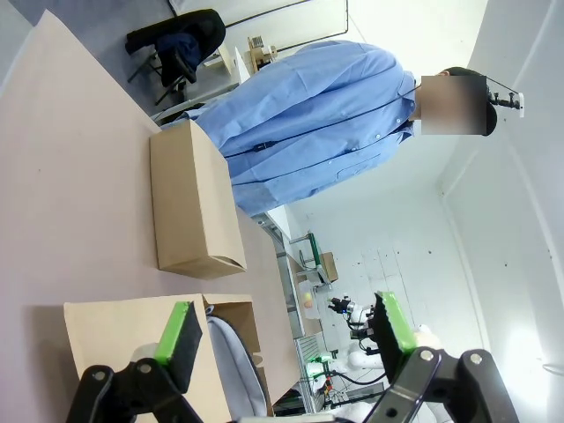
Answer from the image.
<question>What is the depth value of the surface at (212,75)?</question>
<answer>9.0 feet</answer>
<question>From the camera, how far is the pouch near (234,362)?</question>
<answer>1.3 feet</answer>
<question>How far from the camera would you say the cardboard box near (194,204) is?</question>
<answer>1.5 feet</answer>
<question>From the surface at (101,181), how far is the cardboard box near (194,204)?</question>
<answer>0.5 feet</answer>
<question>Checking: how far is the surface at (101,181) from my camera right now?</question>
<answer>1.2 feet</answer>
<question>Give me the range from the camera to the surface at (530,373).</question>
<answer>7.7 feet</answer>
<question>From where the camera stands, is the surface at (412,198) or the surface at (216,41) closer?</question>
<answer>the surface at (216,41)</answer>
<question>Would you say the surface at (415,147) lies more than 20 feet from where the camera is?</question>
<answer>no</answer>
